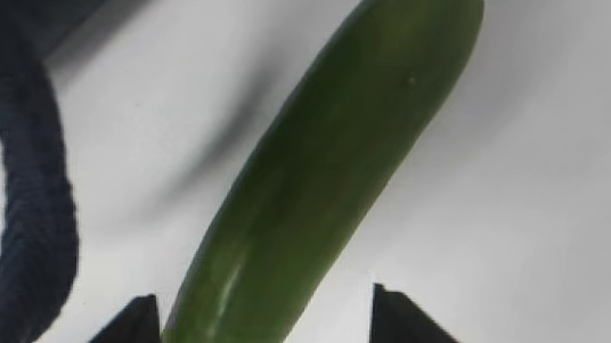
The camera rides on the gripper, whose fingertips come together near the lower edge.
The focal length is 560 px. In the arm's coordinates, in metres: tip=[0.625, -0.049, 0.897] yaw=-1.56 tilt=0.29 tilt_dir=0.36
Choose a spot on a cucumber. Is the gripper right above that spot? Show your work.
Cucumber: pixel (355, 115)
Spot straight below the gripper: (280, 271)
Offset right in the image ≈ 0.023 m
Offset up in the image ≈ 0.048 m
Image right, in the arm's axes = (cos(yaw), sin(yaw)) = (cos(-1.56), sin(-1.56)) = (0.011, -1.000)
Image up, in the arm's axes = (-sin(yaw), cos(yaw)) = (1.000, 0.011)
Move = offset right × image right + offset up × image up = 0.023 × (0.011, -1.000) + 0.048 × (1.000, 0.011) = (0.048, -0.022) m
Goal = tip + move = (0.625, -0.049) + (0.048, -0.022) = (0.673, -0.071) m
Distance to move = √(0.048² + (-0.022)²) = 0.053 m
Lined up (within 0.02 m)? 0.053 ≥ 0.02, so no
